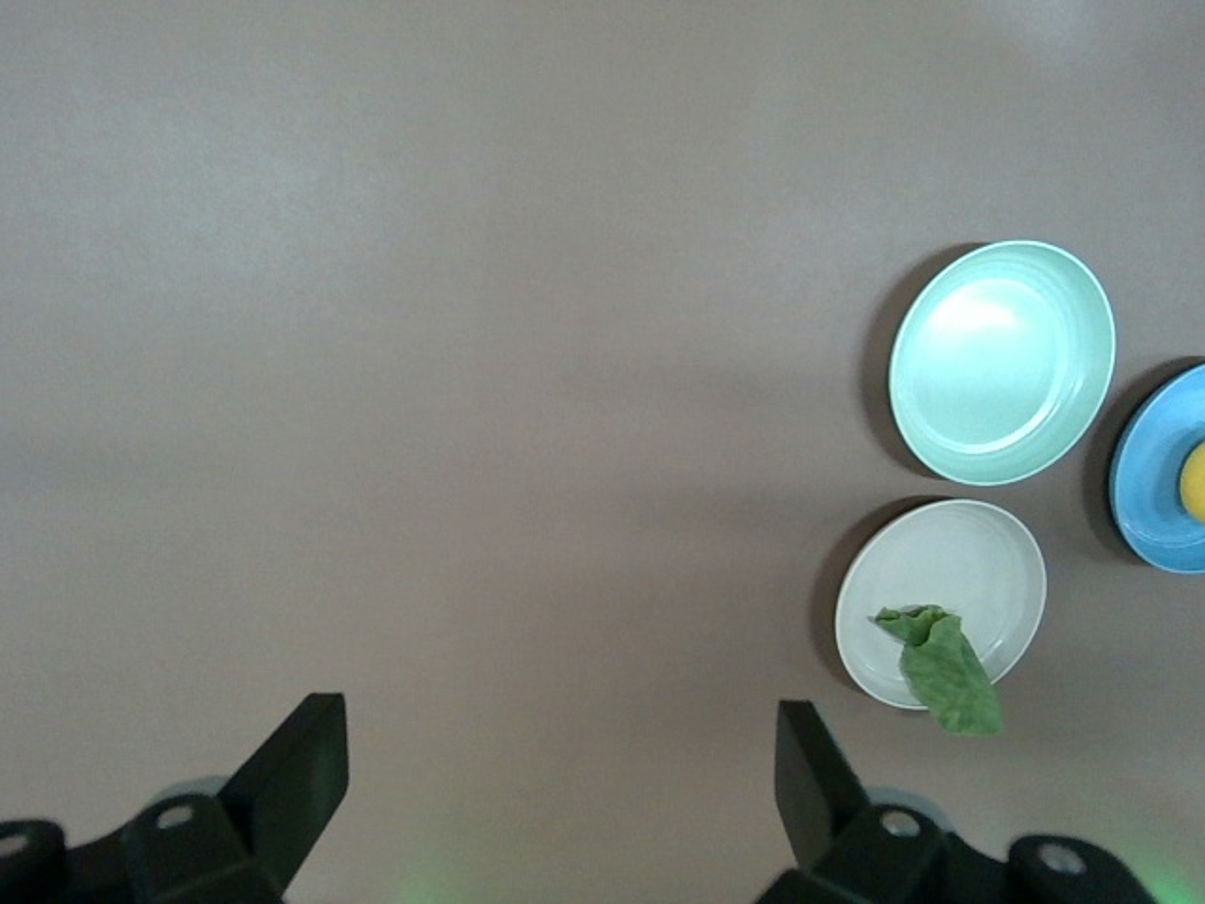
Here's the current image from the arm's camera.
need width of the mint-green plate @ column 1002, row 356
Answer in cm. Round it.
20 cm
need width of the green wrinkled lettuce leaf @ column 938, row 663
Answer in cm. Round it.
6 cm
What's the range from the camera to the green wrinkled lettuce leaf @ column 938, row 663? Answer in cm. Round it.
64 cm
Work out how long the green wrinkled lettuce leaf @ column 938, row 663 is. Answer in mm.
122 mm
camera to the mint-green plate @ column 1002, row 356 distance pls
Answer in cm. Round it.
60 cm
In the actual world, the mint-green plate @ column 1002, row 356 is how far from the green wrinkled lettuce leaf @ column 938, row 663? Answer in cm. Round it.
27 cm
